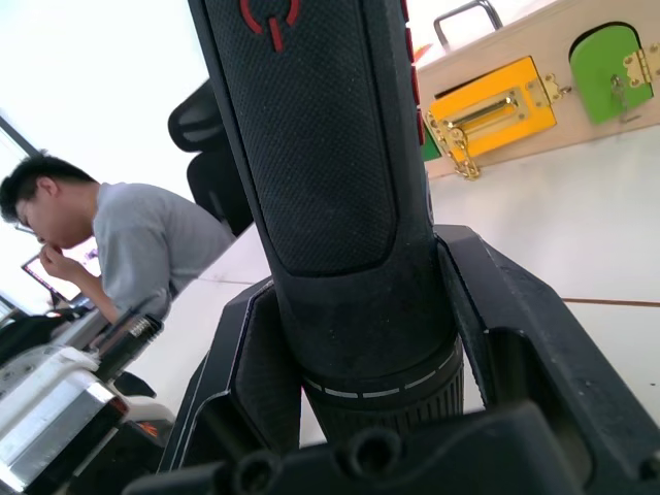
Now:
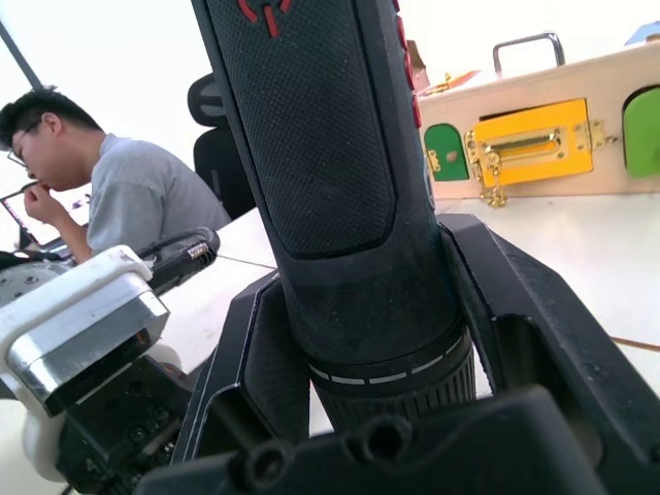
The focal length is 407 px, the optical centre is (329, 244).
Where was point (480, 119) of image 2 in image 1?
[436, 97]
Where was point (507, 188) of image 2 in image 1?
[478, 158]
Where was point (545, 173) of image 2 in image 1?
[510, 137]
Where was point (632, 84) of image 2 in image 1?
[572, 32]
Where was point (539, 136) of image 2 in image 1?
[496, 102]
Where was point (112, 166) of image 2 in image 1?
[109, 215]
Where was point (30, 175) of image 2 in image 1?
[40, 240]
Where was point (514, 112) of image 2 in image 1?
[466, 84]
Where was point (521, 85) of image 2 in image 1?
[465, 56]
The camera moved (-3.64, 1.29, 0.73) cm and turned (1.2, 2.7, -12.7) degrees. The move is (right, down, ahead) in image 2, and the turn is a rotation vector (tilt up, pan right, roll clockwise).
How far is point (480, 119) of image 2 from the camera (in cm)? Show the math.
Same point in image 1: (436, 97)
Lens distortion: small
Corrected for the turn = (436, 97) rotated by (-1.2, -2.7, 12.7) degrees = (443, 133)
Parallax in x = 443 - 480 = -37 px
Pixels from centre = 443 - 329 = 114 px
Depth = (focal length * move right - pixels from centre * move ahead) / parallax = (407 * (-3.64) - 114 * 0.73) / (-37) = (-1481.48 - 83.22) / (-37) = -1564.7 / (-37) = 42.3 cm
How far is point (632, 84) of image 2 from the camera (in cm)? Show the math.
Same point in image 1: (572, 32)
Lens distortion: small
Corrected for the turn = (572, 32) rotated by (-1.2, -2.7, 12.7) degrees = (583, 103)
Parallax in x = 583 - 632 = -49 px
Pixels from centre = 583 - 329 = 254 px
Depth = (focal length * move right - pixels from centre * move ahead) / parallax = (407 * (-3.64) - 254 * 0.73) / (-49) = (-1481.48 - 185.42) / (-49) = -1666.9 / (-49) = 34.0 cm
